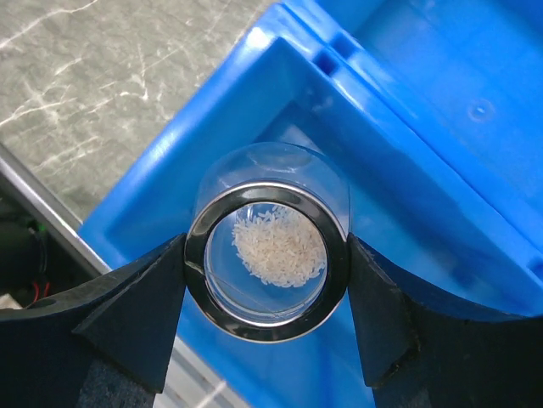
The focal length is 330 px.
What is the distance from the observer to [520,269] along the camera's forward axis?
0.498 ft

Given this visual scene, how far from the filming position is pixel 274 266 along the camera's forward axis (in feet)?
0.45

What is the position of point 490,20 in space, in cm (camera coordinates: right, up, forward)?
(15.6, 13.4, 24.3)

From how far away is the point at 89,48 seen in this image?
276 mm

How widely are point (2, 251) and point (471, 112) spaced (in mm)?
362

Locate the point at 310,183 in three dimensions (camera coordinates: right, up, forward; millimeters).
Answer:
(14, 9, 149)

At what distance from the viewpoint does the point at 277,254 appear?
13.7cm

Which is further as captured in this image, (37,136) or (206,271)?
(37,136)

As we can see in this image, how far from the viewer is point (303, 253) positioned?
0.443 ft

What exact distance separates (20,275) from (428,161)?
299 mm

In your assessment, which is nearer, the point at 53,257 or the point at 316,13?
the point at 316,13

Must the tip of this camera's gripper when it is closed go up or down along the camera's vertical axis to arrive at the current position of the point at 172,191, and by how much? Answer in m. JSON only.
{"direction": "up", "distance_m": 0.025}

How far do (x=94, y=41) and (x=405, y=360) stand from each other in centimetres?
32.0

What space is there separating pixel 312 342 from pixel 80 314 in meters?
0.22

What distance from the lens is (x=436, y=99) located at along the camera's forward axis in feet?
0.82

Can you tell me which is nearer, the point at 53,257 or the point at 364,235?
the point at 364,235

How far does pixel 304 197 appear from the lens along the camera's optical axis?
12.9 cm

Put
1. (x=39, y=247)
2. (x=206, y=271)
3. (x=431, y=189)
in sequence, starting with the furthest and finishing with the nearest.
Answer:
(x=39, y=247)
(x=431, y=189)
(x=206, y=271)

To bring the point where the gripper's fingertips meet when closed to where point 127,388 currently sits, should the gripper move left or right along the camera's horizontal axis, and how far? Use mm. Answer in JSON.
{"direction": "left", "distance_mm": 36}

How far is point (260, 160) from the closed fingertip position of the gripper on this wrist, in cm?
4.1

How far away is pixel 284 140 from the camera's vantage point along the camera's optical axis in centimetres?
26.2

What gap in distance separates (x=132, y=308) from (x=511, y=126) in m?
0.28

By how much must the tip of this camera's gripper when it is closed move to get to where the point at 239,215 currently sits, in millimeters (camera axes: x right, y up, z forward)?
(-10, 13, -14)

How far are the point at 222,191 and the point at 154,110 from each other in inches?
7.12

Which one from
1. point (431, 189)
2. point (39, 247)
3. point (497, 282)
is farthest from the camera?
point (39, 247)

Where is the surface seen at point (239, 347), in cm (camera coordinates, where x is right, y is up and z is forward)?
(-2.1, -7.9, 18.2)

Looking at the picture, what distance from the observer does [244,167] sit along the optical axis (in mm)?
153
